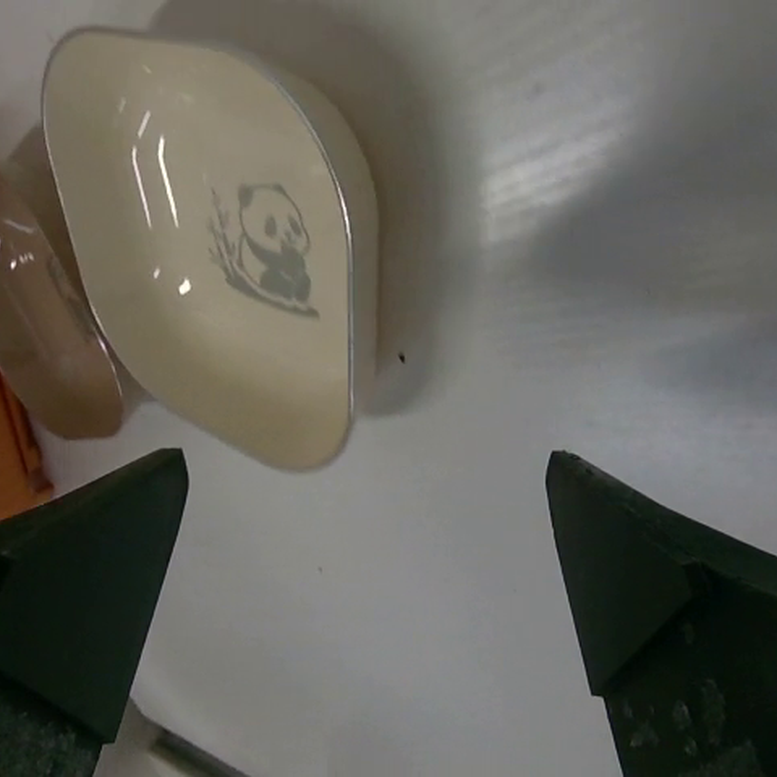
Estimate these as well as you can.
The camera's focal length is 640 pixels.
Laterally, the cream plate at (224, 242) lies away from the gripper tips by 2 inches to the left.
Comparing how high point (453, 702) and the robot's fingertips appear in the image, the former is lower.
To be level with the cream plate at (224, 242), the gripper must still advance 5 inches.
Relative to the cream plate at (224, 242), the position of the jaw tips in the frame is lower.
